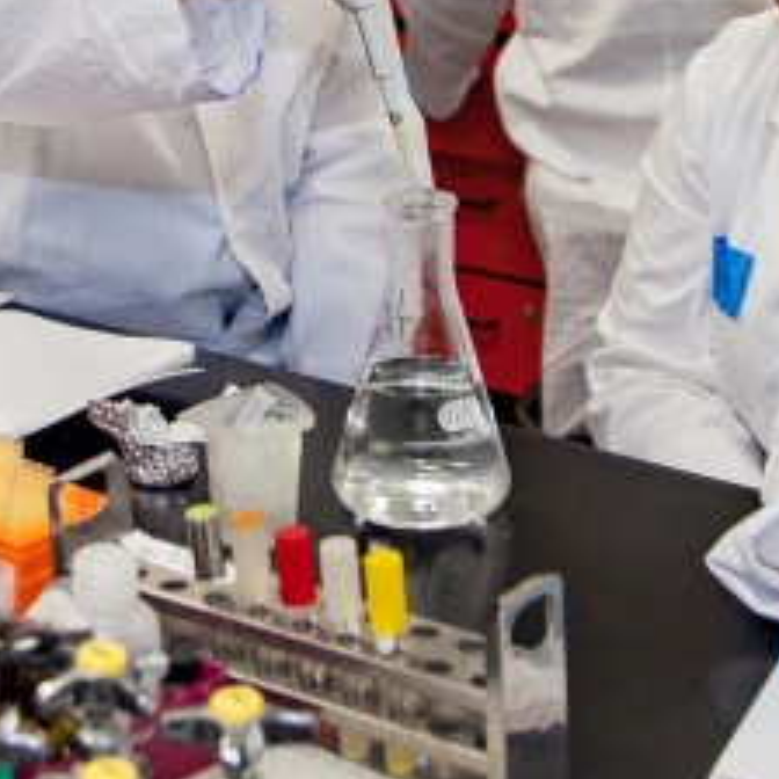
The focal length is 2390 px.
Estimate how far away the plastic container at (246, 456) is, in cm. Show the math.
Edges: (268, 382), (268, 531)
Actual span ~ 10.2 cm
Span in the image = 531 - 382 = 149 px
Distance = focal length * actual span / span in the image = 2390 * 10.2 / 149 = 163.6 cm
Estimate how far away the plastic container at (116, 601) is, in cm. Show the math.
Edges: (94, 543), (136, 660)
Actual span ~ 7.0 cm
Span in the image = sqrt((136 - 94)**2 + (660 - 543)**2) = 124 px
Distance = focal length * actual span / span in the image = 2390 * 7.0 / 124 = 134.9 cm
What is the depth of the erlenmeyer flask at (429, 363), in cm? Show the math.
Edges: (392, 193), (463, 530)
Actual span ~ 23.7 cm
Span in the image = sqrt((463 - 392)**2 + (530 - 193)**2) = 344 px
Distance = focal length * actual span / span in the image = 2390 * 23.7 / 344 = 164.7 cm
